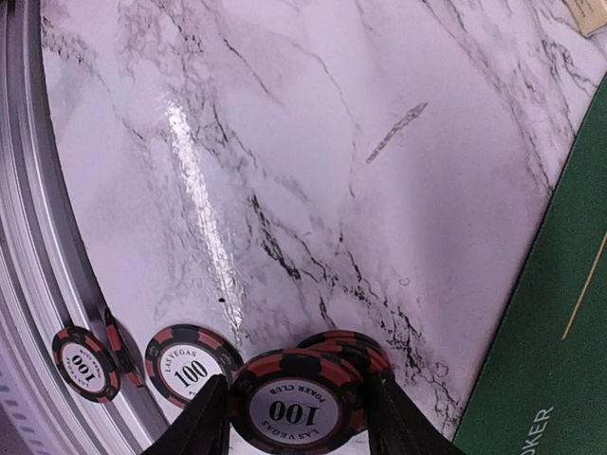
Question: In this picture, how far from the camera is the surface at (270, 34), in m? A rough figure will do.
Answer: about 0.10 metres

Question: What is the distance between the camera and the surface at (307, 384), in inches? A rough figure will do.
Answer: about 3 inches

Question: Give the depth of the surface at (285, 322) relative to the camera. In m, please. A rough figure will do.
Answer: about 0.11 metres

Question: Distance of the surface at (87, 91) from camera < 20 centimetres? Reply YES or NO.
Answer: YES

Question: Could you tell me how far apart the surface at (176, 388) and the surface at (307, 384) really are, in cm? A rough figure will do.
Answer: about 6 centimetres

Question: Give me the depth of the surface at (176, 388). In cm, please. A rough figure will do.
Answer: about 11 centimetres

